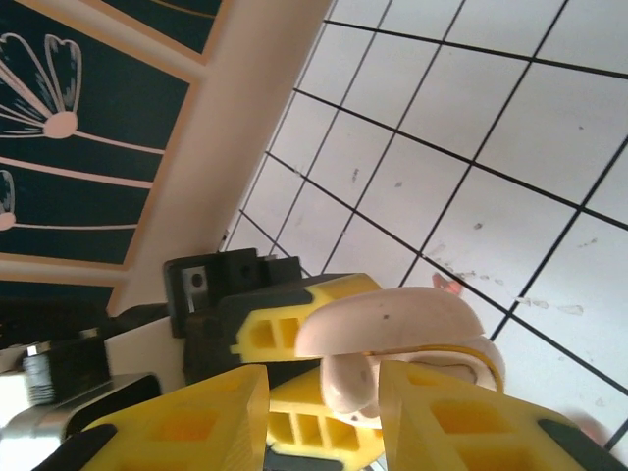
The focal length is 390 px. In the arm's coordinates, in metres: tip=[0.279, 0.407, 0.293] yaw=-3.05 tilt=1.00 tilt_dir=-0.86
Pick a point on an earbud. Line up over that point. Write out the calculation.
Earbud: pixel (348, 383)
Spot straight below the gripper: (376, 377)
Offset right in the image ≈ -0.007 m
Offset up in the image ≈ -0.001 m
Image right, in the arm's axes = (cos(yaw), sin(yaw)) = (cos(-3.05), sin(-3.05)) = (-0.996, -0.091)
Image up, in the arm's axes = (-sin(yaw), cos(yaw)) = (0.091, -0.996)
Move = offset right × image right + offset up × image up = -0.007 × (-0.996, -0.091) + (-0.001) × (0.091, -0.996) = (0.007, 0.002) m
Target = tip + move = (0.279, 0.407) + (0.007, 0.002) = (0.286, 0.409) m
Distance to move = √(0.007² + 0.002²) = 0.007 m
Lined up before moving (within 0.02 m)? 0.007 < 0.02, so yes
